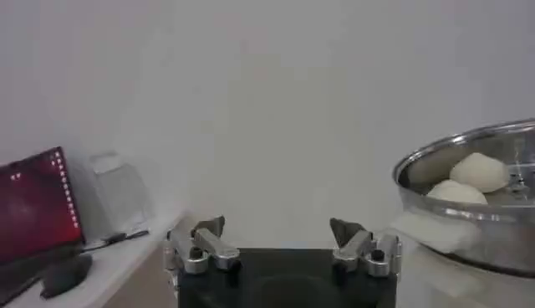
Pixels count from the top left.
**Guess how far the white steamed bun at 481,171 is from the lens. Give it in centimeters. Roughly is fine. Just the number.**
41

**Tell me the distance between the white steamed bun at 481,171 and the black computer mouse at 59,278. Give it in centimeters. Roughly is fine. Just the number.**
70

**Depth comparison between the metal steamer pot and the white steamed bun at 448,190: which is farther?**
white steamed bun

